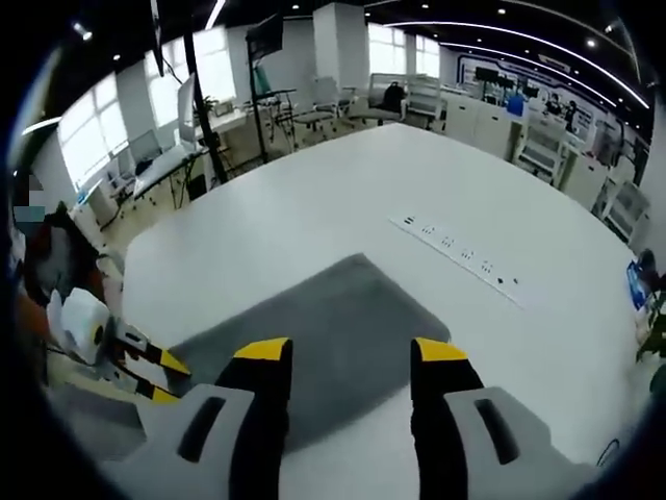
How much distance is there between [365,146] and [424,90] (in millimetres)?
2252

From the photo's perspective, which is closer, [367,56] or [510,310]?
[510,310]

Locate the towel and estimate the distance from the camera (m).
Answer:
(322, 332), 0.261 m

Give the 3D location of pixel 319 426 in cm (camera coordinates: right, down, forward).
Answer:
(-2.7, 19.7, 17.5)

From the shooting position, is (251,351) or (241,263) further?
(241,263)

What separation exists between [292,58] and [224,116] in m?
2.58

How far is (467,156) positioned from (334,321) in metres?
0.71

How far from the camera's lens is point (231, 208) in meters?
0.48

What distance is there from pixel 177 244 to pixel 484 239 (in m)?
0.65

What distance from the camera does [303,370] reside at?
0.23 metres

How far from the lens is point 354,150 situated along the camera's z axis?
67.5 centimetres

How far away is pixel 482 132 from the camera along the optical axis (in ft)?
6.09

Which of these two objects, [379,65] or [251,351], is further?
[379,65]

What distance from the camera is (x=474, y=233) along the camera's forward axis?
36.9 cm

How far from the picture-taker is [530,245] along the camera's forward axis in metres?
0.34

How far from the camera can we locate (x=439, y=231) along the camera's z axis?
379 millimetres

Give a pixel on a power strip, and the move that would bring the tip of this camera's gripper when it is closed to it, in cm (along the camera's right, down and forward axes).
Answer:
[458,261], offset (17.5, -2.5, 19.8)

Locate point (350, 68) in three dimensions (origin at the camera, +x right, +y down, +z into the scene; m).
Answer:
(0.112, -3.554, 3.422)

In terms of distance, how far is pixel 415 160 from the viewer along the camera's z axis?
605mm
